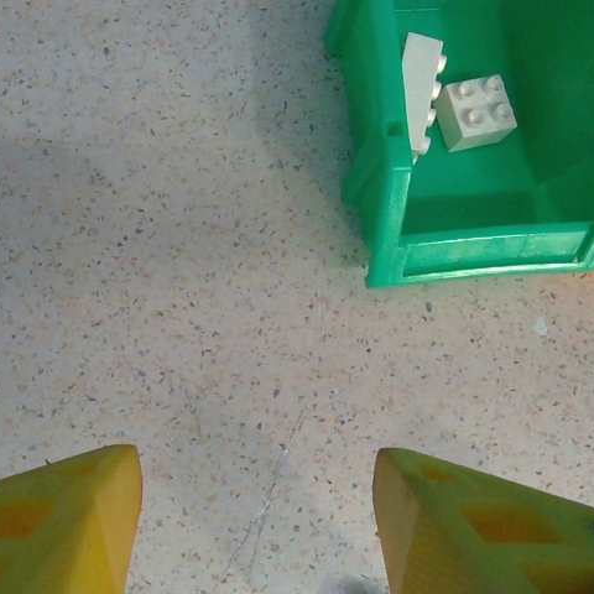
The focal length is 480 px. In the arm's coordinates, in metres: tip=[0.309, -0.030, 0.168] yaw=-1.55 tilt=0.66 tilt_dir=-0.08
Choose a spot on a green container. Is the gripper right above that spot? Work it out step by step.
Green container: at (545, 201)
Going straight down, the gripper lands at: (236, 420)
Error right in the image ≈ 0.168 m
Error up in the image ≈ 0.117 m
Image right, in the arm's axes = (cos(yaw), sin(yaw)) = (cos(-1.55), sin(-1.55)) = (0.021, -1.000)
Image up, in the arm's axes = (-sin(yaw), cos(yaw)) = (1.000, 0.021)
Move = error right · image right + error up · image up = 0.168 · (0.021, -1.000) + 0.117 · (1.000, 0.021) = (0.121, -0.166) m
Target = tip + move = (0.309, -0.030) + (0.121, -0.166) = (0.430, -0.196) m
Distance to move = √(0.121² + (-0.166)²) = 0.205 m
Lined up (within 0.02 m)? 0.205 ≥ 0.02, so no
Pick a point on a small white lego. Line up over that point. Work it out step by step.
Small white lego: at (474, 108)
Going straight down, the gripper lands at: (236, 420)
Error right in the image ≈ 0.126 m
Error up in the image ≈ 0.163 m
Image right, in the arm's axes = (cos(yaw), sin(yaw)) = (cos(-1.55), sin(-1.55)) = (0.021, -1.000)
Image up, in the arm's axes = (-sin(yaw), cos(yaw)) = (1.000, 0.021)
Move = error right · image right + error up · image up = 0.126 · (0.021, -1.000) + 0.163 · (1.000, 0.021) = (0.166, -0.123) m
Target = tip + move = (0.309, -0.030) + (0.166, -0.123) = (0.475, -0.153) m
Distance to move = √(0.166² + (-0.123)²) = 0.207 m
Lined up before moving (within 0.02 m)? 0.207 ≥ 0.02, so no
